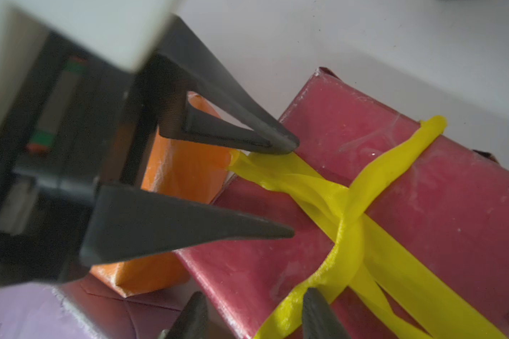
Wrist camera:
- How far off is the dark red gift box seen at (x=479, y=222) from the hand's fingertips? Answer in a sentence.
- Measured from the fingertips, the dark red gift box seen at (x=479, y=222) is 0.109m away.
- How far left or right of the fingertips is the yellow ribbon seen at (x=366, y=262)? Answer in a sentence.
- To be in line with the yellow ribbon seen at (x=366, y=262), the fingertips should slide 0.058m right.
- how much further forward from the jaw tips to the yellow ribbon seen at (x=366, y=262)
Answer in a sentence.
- Along the gripper's pointing direction, the yellow ribbon seen at (x=366, y=262) lies ahead of the fingertips by 0.015m.
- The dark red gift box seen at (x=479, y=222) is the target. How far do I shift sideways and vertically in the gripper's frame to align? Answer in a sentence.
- The in-plane displacement from the gripper axis to the dark red gift box seen at (x=479, y=222) amounts to 0.105m right and 0.021m up.
